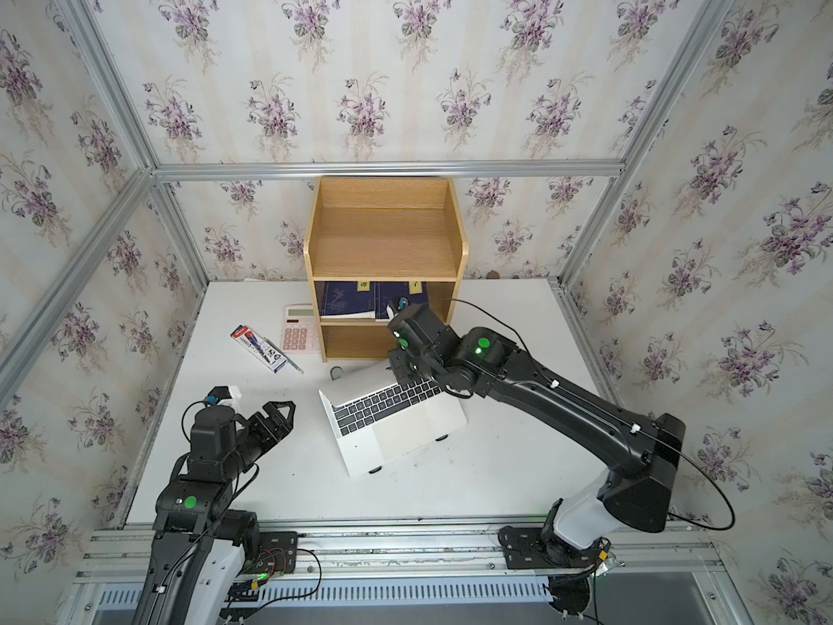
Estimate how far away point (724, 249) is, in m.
0.752
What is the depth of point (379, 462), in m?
0.844
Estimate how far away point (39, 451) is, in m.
0.658
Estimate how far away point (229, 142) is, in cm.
94.2
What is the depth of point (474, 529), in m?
0.785
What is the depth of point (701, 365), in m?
0.798
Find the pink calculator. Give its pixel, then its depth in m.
(300, 335), 1.067 m
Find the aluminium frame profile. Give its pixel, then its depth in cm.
(152, 174), 94.1 cm
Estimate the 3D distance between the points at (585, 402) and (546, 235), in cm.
83.2
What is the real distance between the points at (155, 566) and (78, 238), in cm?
62.1
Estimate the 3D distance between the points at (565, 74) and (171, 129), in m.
0.908
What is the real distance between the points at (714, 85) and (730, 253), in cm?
33.9
